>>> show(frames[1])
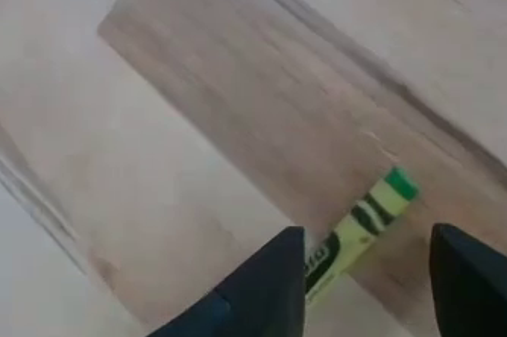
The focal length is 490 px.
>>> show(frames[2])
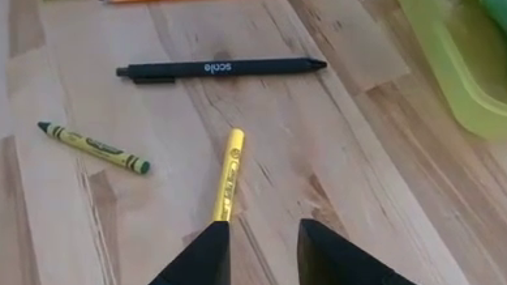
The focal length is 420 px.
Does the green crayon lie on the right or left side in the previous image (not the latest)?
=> right
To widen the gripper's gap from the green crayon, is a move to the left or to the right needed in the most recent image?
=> right
